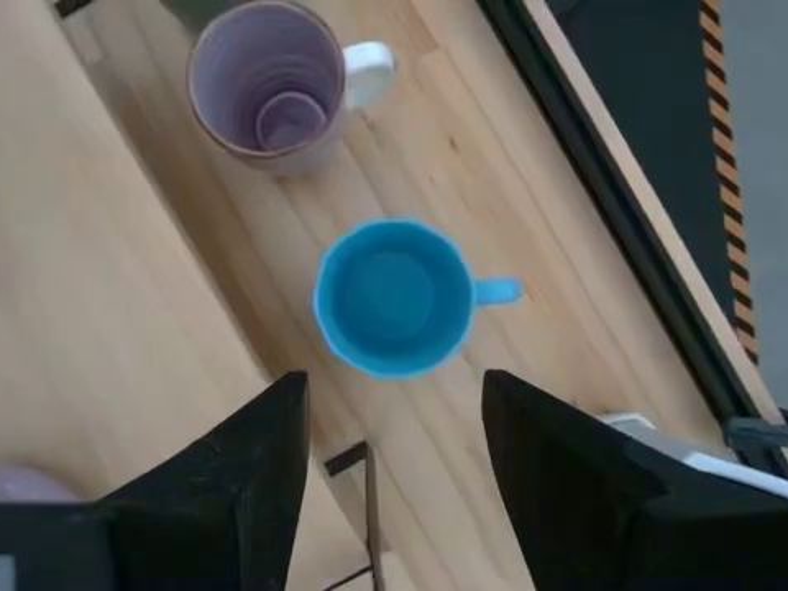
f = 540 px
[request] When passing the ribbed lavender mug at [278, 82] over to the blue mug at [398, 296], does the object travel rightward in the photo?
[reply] yes
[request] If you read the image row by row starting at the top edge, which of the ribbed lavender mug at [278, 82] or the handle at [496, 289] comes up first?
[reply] the ribbed lavender mug
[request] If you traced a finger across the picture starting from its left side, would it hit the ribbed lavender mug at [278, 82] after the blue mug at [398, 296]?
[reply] no
